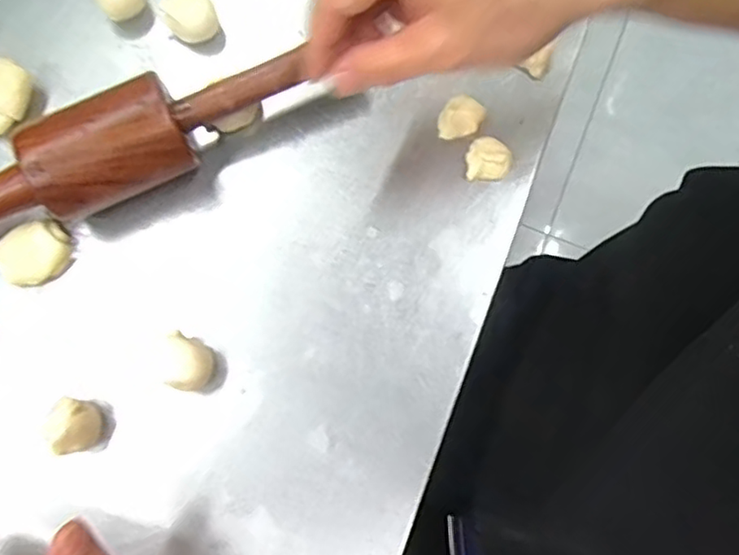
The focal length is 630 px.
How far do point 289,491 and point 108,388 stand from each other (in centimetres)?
13.6

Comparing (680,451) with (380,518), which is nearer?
(680,451)

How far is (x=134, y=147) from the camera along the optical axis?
35.5cm

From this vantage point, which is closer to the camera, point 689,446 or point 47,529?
point 689,446

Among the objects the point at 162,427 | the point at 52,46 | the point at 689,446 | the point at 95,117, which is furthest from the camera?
the point at 52,46

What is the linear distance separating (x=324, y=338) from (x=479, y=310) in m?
0.10

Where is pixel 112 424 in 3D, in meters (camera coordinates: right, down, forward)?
(-0.159, 0.091, 0.389)

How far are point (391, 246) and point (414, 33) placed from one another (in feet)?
0.48

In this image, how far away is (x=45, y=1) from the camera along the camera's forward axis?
441 millimetres

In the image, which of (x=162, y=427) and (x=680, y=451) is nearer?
(x=680, y=451)

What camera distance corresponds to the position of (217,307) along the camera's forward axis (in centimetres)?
40.5

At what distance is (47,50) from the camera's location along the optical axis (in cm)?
43.3

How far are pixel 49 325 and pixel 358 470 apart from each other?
0.23 m

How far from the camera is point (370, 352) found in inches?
15.14

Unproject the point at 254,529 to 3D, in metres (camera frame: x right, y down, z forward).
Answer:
(-0.067, 0.147, 0.367)

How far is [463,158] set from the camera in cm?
40.6

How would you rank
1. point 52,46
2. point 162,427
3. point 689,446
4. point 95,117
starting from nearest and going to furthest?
point 689,446, point 95,117, point 162,427, point 52,46

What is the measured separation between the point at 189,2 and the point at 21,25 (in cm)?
12.7

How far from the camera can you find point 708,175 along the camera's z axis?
1.257ft

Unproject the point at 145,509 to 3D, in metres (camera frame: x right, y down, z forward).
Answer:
(-0.132, 0.136, 0.370)

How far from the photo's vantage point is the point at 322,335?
38.7 centimetres

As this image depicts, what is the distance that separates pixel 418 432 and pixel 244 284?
0.469ft

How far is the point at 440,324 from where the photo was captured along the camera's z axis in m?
0.39
